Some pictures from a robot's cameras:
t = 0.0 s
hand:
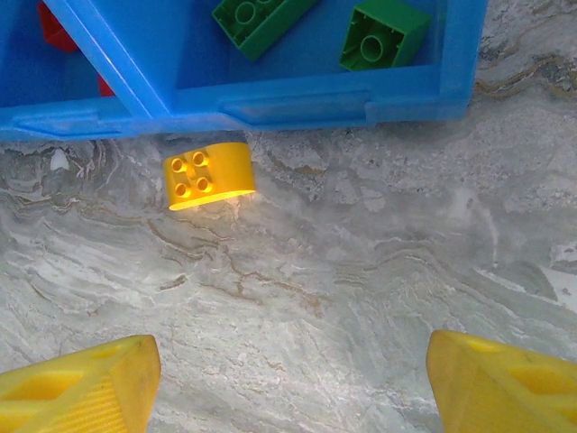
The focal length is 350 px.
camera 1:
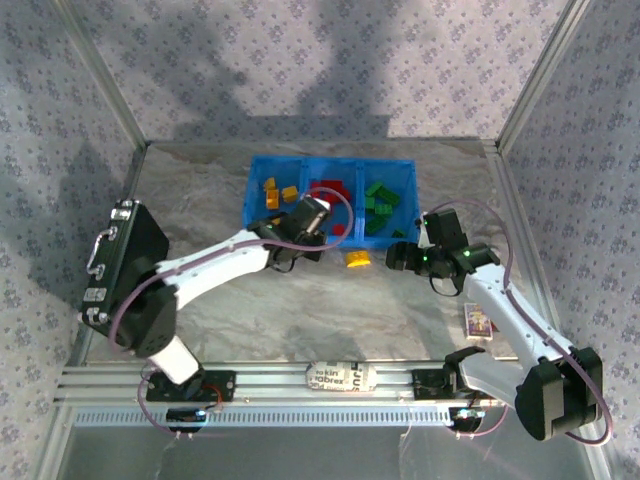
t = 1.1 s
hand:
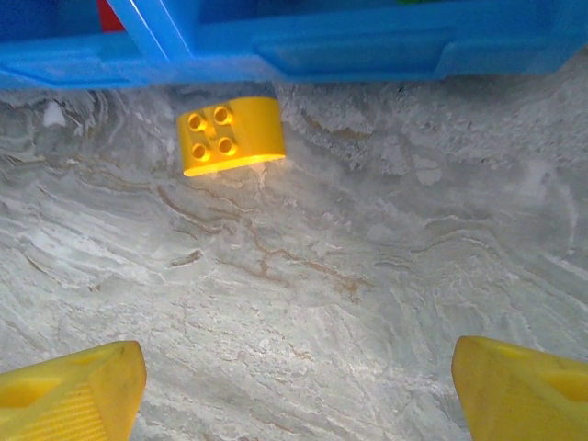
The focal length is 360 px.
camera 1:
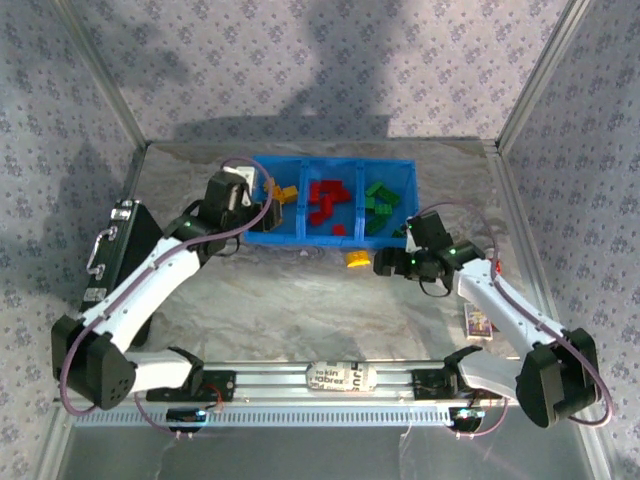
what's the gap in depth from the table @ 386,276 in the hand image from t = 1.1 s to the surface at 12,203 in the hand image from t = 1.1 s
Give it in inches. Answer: Approximately 3.6 inches
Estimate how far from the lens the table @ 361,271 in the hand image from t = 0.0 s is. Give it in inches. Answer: Approximately 8.0 inches
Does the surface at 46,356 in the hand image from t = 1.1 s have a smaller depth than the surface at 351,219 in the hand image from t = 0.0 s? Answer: No
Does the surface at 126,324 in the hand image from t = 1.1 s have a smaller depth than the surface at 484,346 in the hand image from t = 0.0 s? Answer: No
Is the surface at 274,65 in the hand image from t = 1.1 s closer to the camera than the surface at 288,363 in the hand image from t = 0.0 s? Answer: Yes
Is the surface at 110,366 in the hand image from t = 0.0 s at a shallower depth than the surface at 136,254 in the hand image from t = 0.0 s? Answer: Yes
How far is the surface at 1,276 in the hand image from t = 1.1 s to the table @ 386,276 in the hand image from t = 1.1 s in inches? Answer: Approximately 11.7 inches
